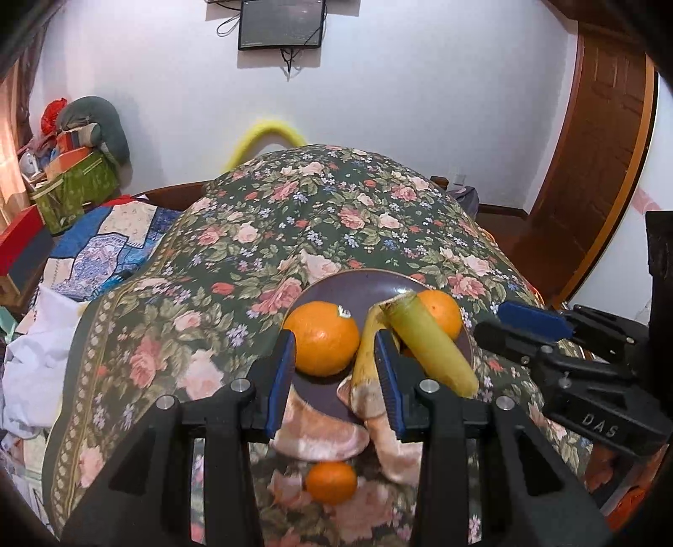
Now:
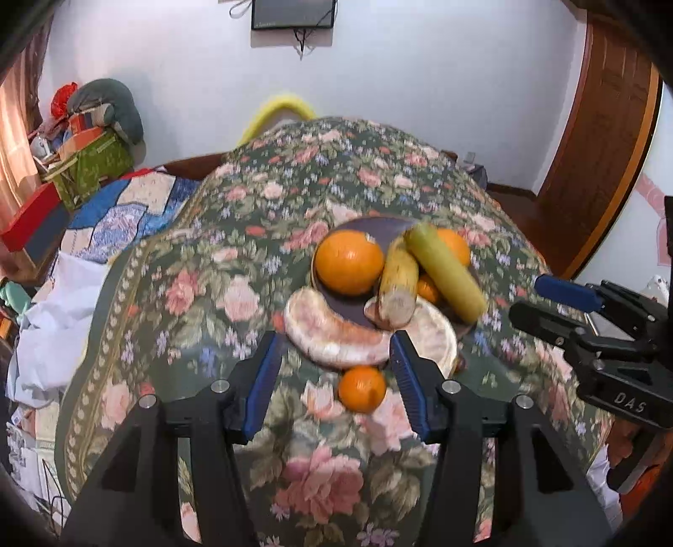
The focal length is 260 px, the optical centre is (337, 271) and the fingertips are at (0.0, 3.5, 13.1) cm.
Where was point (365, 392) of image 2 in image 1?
[334, 484]
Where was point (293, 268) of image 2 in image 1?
[260, 339]
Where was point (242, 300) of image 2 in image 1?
[204, 378]
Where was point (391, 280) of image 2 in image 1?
[364, 371]
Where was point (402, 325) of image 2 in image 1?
[375, 417]
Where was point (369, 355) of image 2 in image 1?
[338, 452]
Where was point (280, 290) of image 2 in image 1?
[244, 368]
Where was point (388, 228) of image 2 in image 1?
[368, 287]
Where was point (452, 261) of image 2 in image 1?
[439, 336]
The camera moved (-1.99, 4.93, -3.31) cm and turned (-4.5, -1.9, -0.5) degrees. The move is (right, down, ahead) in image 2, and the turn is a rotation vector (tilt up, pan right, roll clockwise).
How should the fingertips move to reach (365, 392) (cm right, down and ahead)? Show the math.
Match in image 1: (334, 484)
Lens distortion: too large to triangulate
Estimated depth ≈ 17.4 cm
Right of the camera ≈ 2.1 cm
Down from the camera ≈ 8.9 cm
From the fingertips = (right, down, depth) - fingertips = (2.1, 8.9, 17.4) - (0.0, 3.5, 13.1) = (2.1, 5.4, 4.3) cm
Between the fingers? no
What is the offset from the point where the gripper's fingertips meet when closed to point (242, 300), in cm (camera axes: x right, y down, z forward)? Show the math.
Match in image 1: (204, 378)
Lens distortion: too large to triangulate
Estimated depth ≈ 23.6 cm
Right of the camera ≈ -9.1 cm
Down from the camera ≈ 2.8 cm
From the fingertips = (right, down, depth) - fingertips = (-9.1, 2.8, 23.6) - (0.0, 3.5, 13.1) = (-9.1, -0.7, 10.5) cm
Between the fingers? no
